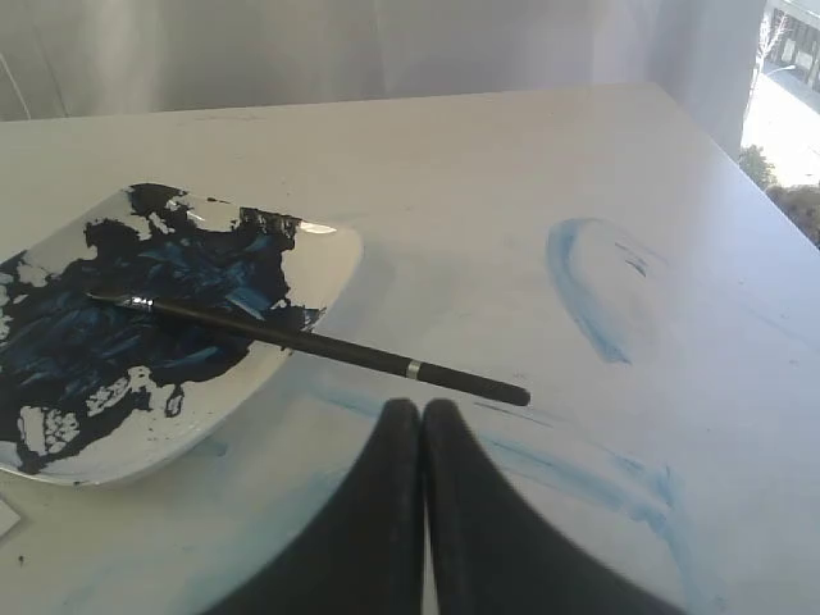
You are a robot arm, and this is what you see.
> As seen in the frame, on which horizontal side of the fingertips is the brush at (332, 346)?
left
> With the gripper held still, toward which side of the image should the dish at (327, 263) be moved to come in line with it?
right
